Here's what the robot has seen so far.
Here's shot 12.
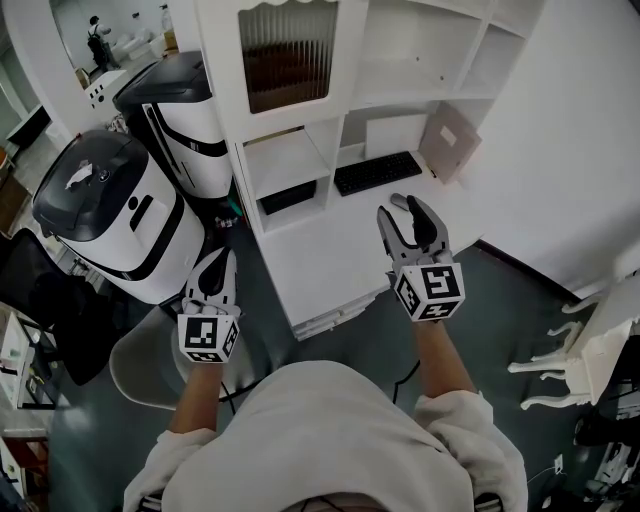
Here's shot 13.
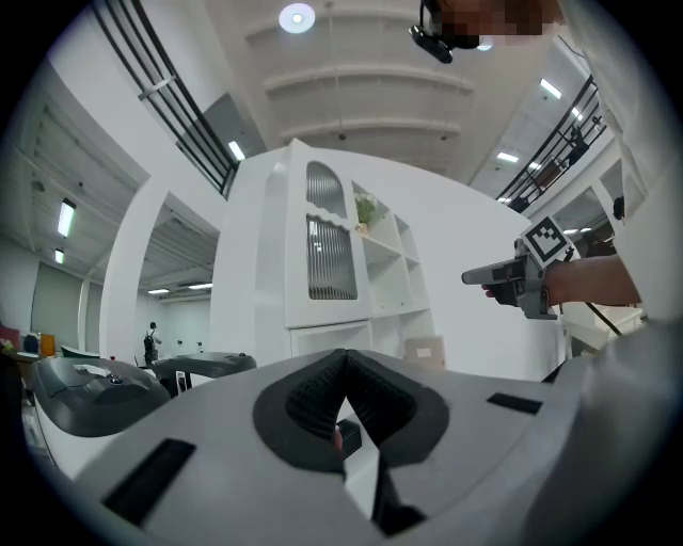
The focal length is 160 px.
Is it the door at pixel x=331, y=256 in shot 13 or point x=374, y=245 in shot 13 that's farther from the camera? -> point x=374, y=245 in shot 13
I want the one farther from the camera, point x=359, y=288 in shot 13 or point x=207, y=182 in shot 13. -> point x=207, y=182 in shot 13
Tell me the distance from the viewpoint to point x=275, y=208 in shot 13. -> 44.8 centimeters
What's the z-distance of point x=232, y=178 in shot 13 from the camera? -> 198.1 centimeters
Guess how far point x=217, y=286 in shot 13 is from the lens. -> 139.0 centimeters
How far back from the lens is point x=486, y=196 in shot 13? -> 150.2 centimeters
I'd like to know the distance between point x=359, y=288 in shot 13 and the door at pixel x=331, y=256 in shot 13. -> 13.7 centimeters
